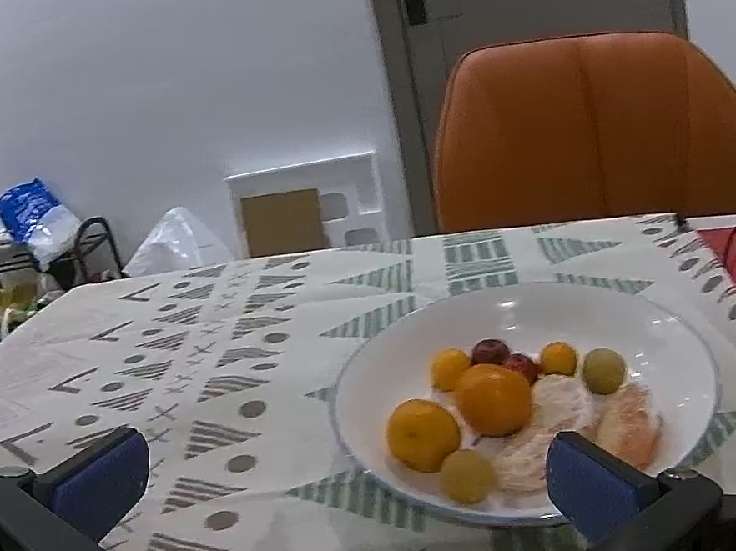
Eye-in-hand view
To remove the orange at pixel (x=495, y=403) from the shot by discarding one half, left or right, which half goes?
right
If the robot shifts sideways to the camera's right, does it go toward or away from the white plate at pixel (x=667, y=358)?
toward
